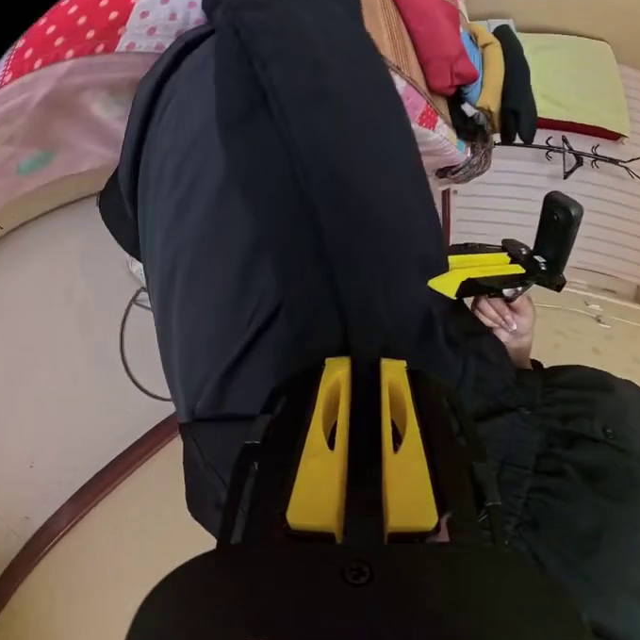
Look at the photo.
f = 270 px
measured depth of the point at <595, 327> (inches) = 32
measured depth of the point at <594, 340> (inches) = 29
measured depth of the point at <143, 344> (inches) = 27
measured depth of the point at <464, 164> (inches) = 34
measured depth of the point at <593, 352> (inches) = 26
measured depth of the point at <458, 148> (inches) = 29
